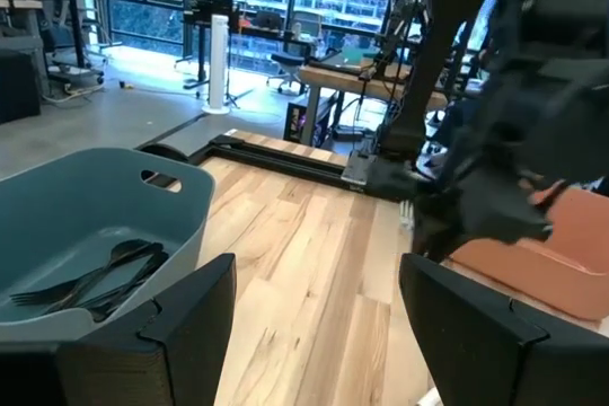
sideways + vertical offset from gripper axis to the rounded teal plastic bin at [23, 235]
Left 291 millimetres, down 105 millimetres
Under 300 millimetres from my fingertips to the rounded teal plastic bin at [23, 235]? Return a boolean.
False
